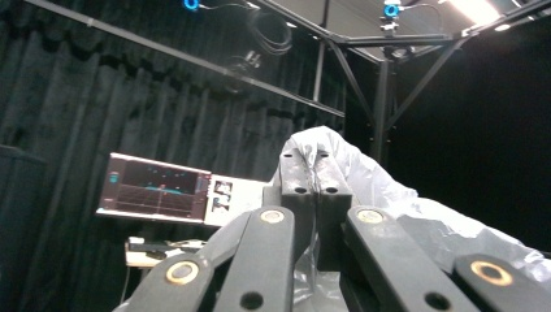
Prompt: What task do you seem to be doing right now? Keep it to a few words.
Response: Gripping a clear plastic bag or sheet.

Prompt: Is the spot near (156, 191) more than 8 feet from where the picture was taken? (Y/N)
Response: N

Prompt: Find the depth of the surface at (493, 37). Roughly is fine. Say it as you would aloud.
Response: four feet

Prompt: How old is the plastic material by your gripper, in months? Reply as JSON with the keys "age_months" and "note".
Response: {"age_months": null, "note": "I can't tell the age of the plastic from a photo."}

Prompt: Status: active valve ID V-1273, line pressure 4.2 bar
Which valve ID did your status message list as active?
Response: The active valve ID is V-1273.

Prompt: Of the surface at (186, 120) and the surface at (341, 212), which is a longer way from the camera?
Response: the surface at (186, 120)

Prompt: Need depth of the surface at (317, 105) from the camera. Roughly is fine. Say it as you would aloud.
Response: nine feet

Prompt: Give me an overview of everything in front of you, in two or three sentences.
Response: My dark gripper fingers are closed together in the foreground, with crinkled, translucent plastic around and behind them. Behind that are a lit screen display on the left above a cluttered table, and dark curtains along the walls. Overhead there is a metal frame with blue-ringed devices that look like cameras, plus a bright ceiling light.

